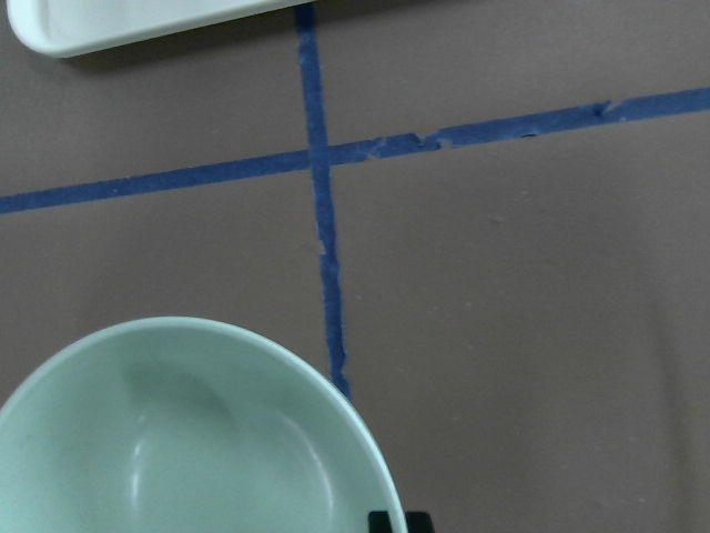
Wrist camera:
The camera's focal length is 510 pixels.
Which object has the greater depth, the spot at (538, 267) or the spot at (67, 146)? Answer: It's the spot at (67, 146).
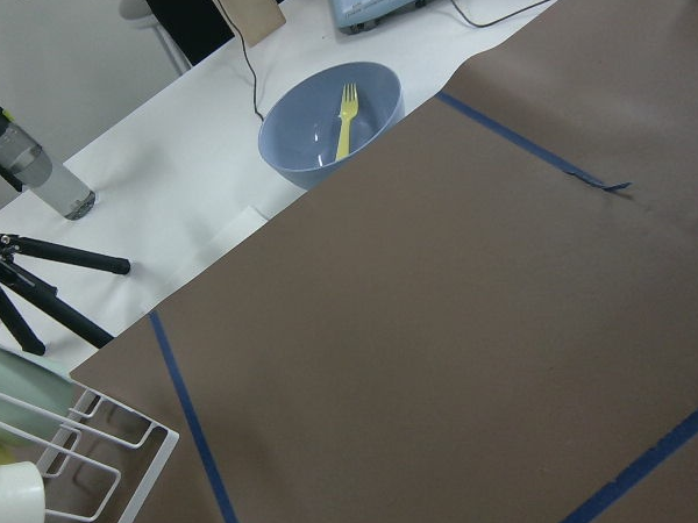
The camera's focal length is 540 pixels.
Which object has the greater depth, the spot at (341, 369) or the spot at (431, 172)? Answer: It's the spot at (431, 172).
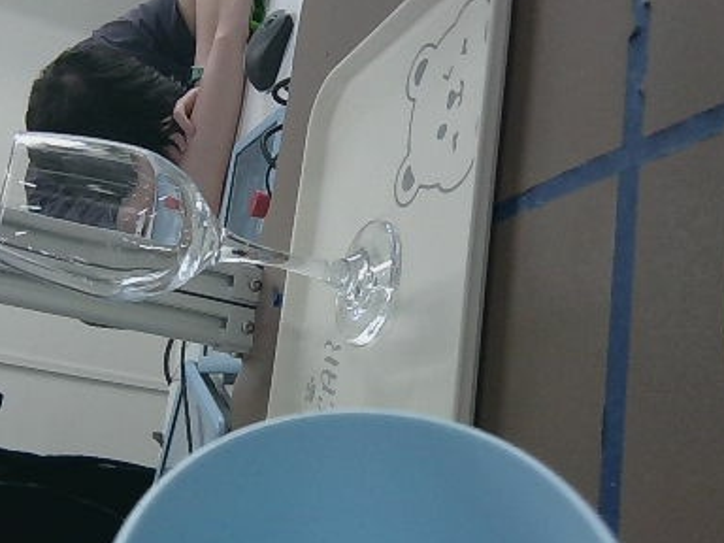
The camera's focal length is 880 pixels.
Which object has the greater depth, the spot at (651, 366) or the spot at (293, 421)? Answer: It's the spot at (651, 366).
